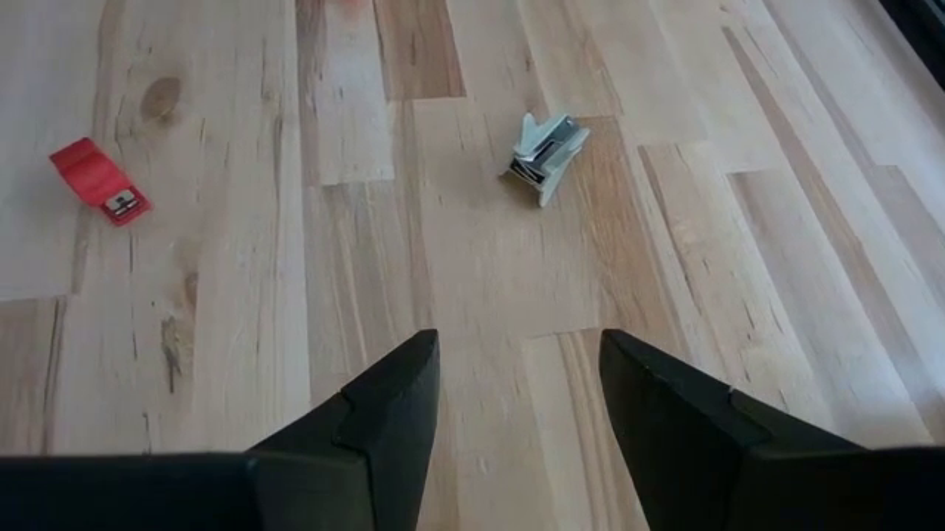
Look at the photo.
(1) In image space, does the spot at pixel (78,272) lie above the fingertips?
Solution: Yes.
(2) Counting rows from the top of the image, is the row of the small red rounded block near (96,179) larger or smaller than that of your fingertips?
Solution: Smaller.
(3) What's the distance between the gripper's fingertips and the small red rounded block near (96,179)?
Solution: 193 millimetres.
